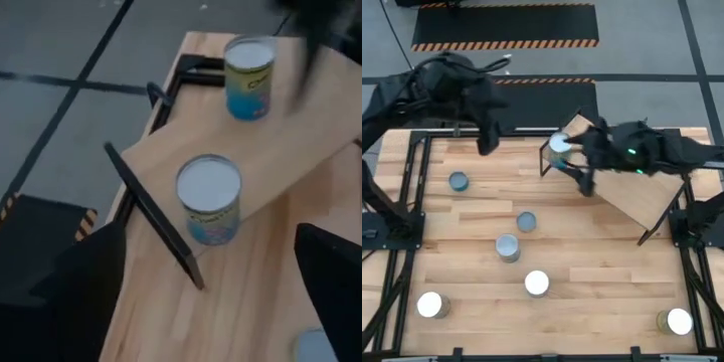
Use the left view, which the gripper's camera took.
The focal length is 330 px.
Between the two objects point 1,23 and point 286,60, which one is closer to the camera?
point 286,60

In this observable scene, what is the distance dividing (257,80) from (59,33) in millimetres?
2362

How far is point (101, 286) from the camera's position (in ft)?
0.273

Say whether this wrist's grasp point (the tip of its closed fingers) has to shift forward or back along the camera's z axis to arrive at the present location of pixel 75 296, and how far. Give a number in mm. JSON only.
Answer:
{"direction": "back", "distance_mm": 42}

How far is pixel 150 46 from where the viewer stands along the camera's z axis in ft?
6.955

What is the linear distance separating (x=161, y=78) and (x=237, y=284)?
1643 mm

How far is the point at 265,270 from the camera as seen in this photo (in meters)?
0.508

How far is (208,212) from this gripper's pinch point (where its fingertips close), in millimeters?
209

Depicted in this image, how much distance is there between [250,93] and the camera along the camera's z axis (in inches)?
17.47

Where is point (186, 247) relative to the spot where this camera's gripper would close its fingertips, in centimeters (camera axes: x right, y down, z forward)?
(-0.6, 5.5, 25.6)

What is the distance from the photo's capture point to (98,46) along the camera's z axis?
220.9 cm

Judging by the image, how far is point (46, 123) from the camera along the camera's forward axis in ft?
6.252

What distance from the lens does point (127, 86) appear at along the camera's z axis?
6.416ft

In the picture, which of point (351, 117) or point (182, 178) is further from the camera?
point (351, 117)

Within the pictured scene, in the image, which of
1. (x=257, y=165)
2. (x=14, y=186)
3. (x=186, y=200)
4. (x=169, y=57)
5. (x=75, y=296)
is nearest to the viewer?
(x=75, y=296)

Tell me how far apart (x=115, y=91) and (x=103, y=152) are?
0.452 metres

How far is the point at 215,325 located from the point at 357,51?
52.3 cm

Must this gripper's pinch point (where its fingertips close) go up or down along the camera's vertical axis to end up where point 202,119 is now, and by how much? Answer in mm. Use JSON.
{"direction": "up", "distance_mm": 114}

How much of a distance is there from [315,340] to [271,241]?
15.8 centimetres

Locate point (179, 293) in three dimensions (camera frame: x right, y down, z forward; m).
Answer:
(-0.002, 0.177, 0.511)

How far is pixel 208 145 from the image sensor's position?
0.470m

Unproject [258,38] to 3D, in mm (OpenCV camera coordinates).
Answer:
(103, -188, 428)

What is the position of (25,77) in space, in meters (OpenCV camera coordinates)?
(-1.017, -0.676, 2.151)

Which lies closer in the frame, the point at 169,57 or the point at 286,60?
the point at 286,60

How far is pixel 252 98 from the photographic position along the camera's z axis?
0.449 m

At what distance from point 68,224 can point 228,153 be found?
1.231 metres

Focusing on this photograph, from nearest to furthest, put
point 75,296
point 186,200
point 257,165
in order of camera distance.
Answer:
point 75,296 → point 186,200 → point 257,165
